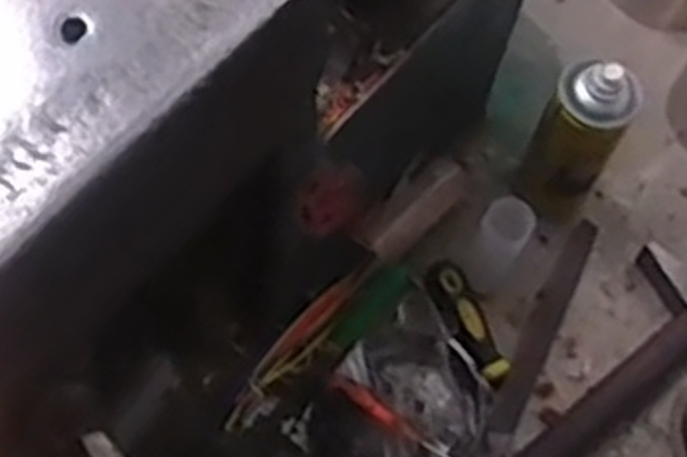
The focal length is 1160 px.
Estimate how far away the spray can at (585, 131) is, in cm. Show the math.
Edge pixels: (624, 65), (537, 214)
Real size ~ 14.3 cm
Size in pixels = sqrt((624 - 537)**2 + (214 - 65)**2) = 173 px
Depth = focal length * real size / size in pixels = 1160 * 14.3 / 173 = 95.9 cm
